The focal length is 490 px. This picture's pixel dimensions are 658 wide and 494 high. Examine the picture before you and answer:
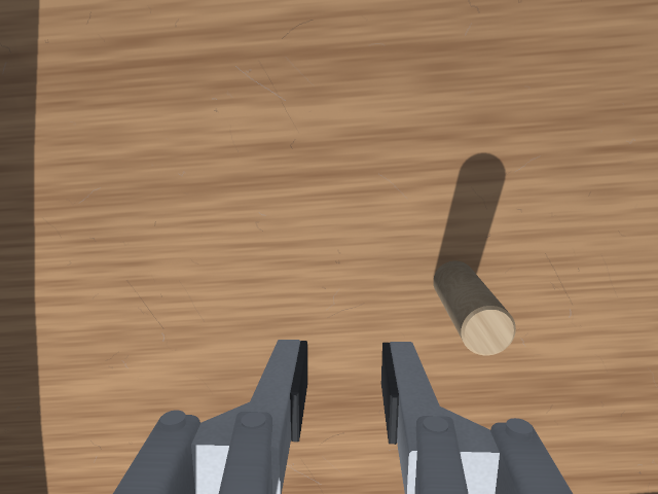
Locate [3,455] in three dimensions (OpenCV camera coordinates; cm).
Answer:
(-20.7, 13.3, 30.9)

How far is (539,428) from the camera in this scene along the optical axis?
0.295m

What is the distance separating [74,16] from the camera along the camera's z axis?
241 millimetres

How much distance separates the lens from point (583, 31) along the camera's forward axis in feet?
0.777

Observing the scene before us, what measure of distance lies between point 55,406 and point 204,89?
21.3 cm

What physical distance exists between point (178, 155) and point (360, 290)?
0.123 m

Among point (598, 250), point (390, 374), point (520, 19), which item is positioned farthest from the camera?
point (598, 250)

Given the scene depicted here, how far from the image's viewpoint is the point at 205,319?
0.924ft

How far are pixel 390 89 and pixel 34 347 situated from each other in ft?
0.829

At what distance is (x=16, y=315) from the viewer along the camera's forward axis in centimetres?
28.4

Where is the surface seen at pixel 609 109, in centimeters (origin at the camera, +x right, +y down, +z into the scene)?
(14.2, -7.0, 24.6)

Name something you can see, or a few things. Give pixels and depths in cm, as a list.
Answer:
- cylinder [474, 309]: 20.6 cm

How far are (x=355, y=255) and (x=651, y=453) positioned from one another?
0.727ft

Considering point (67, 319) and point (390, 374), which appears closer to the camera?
point (390, 374)

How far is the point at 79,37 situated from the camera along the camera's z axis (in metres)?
0.243

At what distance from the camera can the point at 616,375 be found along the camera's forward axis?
0.285 m

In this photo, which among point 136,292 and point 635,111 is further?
point 136,292

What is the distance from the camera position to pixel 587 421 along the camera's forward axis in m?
0.293
